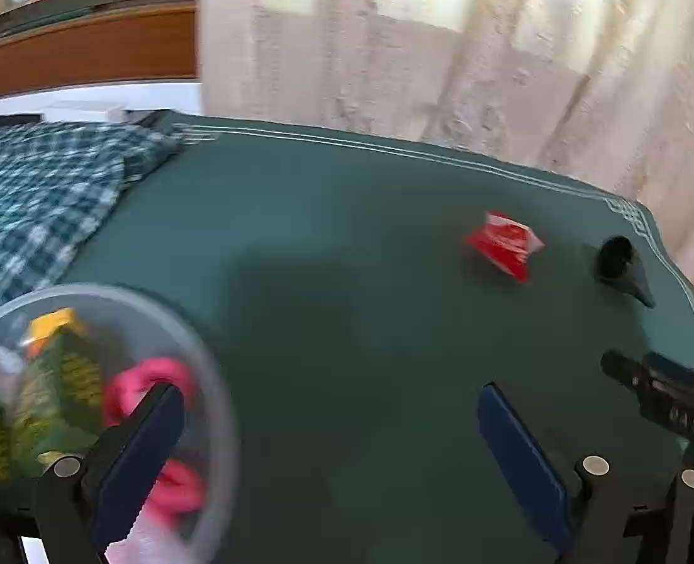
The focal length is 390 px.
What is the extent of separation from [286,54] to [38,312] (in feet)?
1.340

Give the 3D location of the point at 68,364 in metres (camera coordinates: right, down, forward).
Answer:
(-0.140, 0.043, 0.157)

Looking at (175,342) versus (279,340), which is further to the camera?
(279,340)

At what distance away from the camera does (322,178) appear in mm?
417

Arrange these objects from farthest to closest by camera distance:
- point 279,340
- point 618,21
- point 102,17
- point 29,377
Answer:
point 102,17
point 618,21
point 279,340
point 29,377

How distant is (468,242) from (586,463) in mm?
282

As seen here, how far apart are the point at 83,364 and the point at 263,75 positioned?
430 millimetres

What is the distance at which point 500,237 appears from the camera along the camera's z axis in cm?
33.8

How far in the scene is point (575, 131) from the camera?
46.3 cm

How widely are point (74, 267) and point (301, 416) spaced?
0.758 feet

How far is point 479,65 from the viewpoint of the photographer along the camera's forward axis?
0.409m

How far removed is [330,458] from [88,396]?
136 millimetres

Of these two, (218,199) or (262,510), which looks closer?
(262,510)

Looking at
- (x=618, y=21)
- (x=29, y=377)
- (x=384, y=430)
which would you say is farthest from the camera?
(x=618, y=21)

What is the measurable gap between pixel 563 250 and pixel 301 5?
0.420 meters

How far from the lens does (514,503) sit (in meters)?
0.194

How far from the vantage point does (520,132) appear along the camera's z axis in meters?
0.487

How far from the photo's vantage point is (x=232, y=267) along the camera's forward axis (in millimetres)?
301

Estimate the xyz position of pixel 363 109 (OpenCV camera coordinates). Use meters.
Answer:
(0.023, -0.232, 0.485)

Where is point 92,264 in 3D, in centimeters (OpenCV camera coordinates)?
(-21.7, -1.4, 27.9)

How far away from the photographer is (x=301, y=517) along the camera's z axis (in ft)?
0.585

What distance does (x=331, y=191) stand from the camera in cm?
40.1

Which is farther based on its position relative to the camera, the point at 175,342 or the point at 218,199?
the point at 218,199
